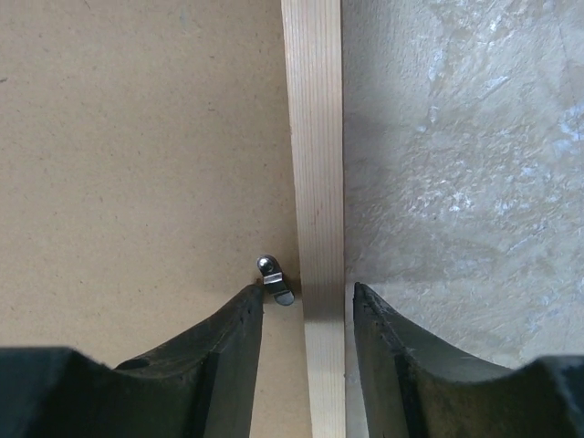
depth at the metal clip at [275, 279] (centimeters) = 15
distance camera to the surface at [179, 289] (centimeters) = 16
